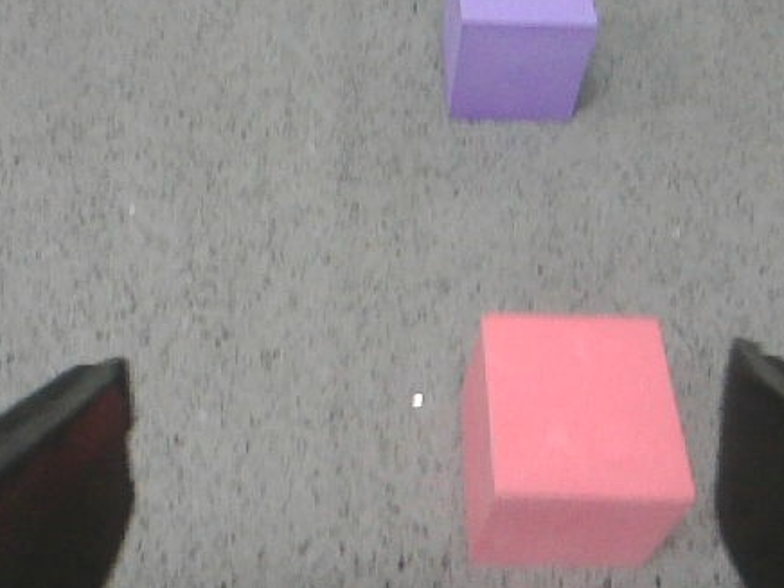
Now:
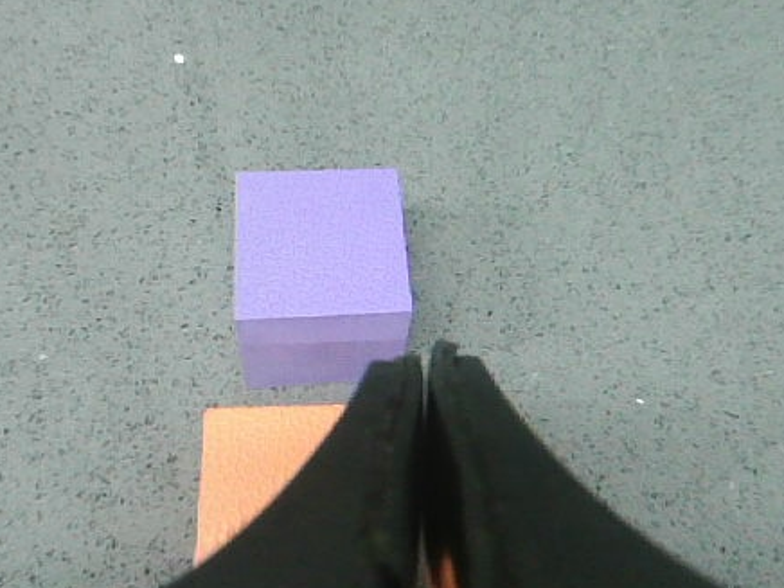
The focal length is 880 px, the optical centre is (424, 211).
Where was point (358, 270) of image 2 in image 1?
out of view
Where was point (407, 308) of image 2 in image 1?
[595, 21]
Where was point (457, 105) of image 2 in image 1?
out of view
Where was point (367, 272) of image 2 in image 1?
out of view
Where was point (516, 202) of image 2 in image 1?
[655, 15]
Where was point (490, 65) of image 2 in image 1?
out of view
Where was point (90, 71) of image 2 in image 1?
out of view
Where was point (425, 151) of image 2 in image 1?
out of view
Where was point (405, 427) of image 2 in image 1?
on the gripper
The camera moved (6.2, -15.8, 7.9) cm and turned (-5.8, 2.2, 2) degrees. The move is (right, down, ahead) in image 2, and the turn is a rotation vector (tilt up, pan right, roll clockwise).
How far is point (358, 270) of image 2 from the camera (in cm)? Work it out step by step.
Same point in image 1: out of view, so can't triangulate
Depth by eye ~ 30.8 cm
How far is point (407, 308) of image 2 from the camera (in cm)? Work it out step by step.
Same point in image 1: (595, 21)
Lens distortion: small
With the camera's turn undone = (595, 21) rotated by (5.8, -2.2, -2) degrees = (556, -78)
Shift in y = -78 - 308 = -386 px
Pixels from centre = -78 - 211 = -289 px
Depth = (focal length * move down - pixels from centre * move ahead) / shift = (880 * (-15.8) - (-289) * 7.9) / (-386) = (-13904 - (-2283.1)) / (-386) = -11620.9 / (-386) = 30.1 cm
